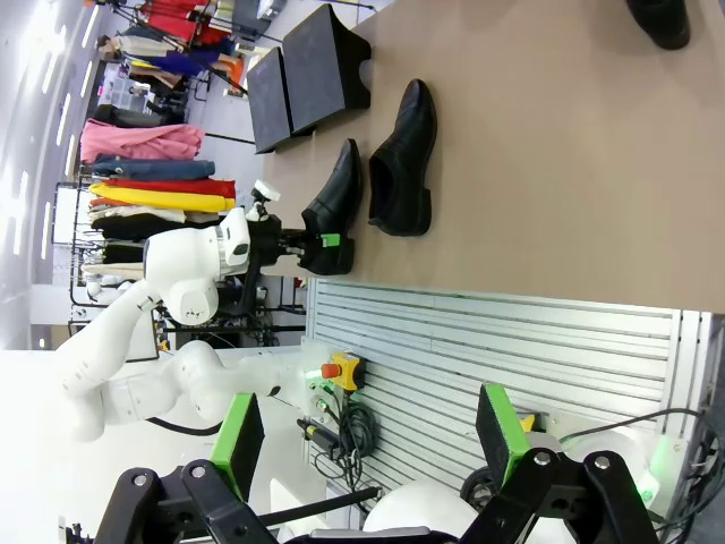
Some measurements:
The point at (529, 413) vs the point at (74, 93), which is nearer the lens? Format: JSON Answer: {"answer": "point at (529, 413)"}
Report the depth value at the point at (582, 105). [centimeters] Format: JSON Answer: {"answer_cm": 44.1}
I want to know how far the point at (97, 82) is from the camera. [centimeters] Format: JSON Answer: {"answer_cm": 422.1}
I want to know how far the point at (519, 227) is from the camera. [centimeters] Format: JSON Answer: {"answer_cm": 52.8}
